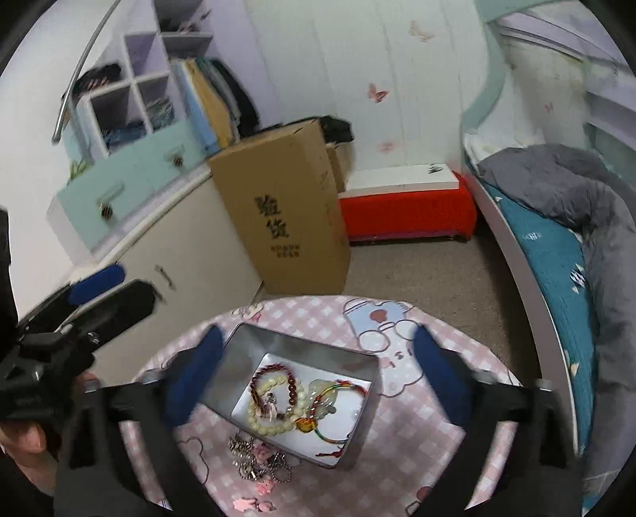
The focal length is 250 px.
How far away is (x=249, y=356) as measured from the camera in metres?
0.25

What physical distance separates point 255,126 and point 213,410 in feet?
4.97

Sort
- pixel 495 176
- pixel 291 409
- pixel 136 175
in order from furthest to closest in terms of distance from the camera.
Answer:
pixel 495 176 → pixel 136 175 → pixel 291 409

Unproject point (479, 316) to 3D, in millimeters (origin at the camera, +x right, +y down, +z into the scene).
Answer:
(747, 263, 934)

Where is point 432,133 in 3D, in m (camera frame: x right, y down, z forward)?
(0.709, -0.775, 1.253)

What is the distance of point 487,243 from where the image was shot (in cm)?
125.0

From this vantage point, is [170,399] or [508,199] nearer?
[170,399]

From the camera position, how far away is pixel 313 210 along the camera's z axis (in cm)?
101.2

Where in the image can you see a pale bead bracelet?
[274, 428]

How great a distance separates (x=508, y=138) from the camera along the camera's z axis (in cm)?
105.9

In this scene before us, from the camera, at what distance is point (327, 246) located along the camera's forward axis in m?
1.13

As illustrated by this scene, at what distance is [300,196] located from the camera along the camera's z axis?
3.187 feet

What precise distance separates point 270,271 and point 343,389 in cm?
111.7

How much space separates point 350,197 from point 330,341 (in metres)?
1.15

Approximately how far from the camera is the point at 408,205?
1.24m

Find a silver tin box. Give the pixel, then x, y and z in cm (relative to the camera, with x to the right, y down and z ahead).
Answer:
[274, 345], at (-4.5, 9.1, 24.4)

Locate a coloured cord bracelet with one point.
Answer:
(342, 387)

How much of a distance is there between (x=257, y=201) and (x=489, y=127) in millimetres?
1436

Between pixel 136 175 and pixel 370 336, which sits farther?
pixel 136 175

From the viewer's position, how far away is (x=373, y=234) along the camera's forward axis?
1.42m
